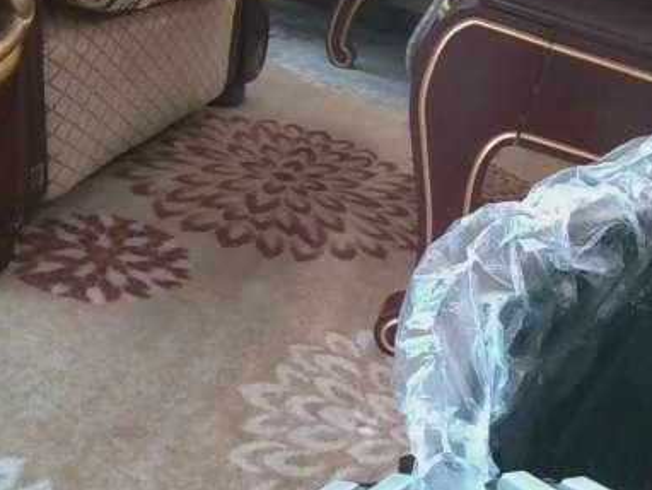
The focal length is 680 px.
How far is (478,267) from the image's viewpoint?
0.203 metres

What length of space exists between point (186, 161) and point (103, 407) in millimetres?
625

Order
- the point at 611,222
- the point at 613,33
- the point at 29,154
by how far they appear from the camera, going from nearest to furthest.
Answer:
the point at 611,222 < the point at 613,33 < the point at 29,154

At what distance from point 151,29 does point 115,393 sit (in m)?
0.570

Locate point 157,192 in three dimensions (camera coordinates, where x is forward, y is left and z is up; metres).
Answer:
(1.094, 0.257, 0.079)

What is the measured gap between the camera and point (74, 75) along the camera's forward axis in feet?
2.875

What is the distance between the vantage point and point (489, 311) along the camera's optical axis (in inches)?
7.65

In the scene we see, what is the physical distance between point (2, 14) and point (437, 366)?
2.149 ft

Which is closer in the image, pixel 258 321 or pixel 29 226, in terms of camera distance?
pixel 258 321

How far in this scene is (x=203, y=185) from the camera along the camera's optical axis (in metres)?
1.155

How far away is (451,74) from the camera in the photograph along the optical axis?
0.684 m

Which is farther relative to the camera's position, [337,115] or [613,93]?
[337,115]

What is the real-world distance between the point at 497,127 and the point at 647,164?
0.481m

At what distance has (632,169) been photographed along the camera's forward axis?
0.224m

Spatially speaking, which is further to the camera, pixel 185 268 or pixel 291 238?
pixel 291 238

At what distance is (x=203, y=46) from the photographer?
125.7 centimetres

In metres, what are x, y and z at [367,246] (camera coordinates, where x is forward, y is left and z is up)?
(1.086, -0.069, -0.004)

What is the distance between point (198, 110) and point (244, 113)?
10.0 centimetres

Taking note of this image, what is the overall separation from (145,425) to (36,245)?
349 millimetres

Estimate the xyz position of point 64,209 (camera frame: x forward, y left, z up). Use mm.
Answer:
(991, 360, 47)

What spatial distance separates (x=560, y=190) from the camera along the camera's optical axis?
0.218 m

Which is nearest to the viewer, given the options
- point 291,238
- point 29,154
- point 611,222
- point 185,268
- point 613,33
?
point 611,222

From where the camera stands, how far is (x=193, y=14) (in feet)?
3.829
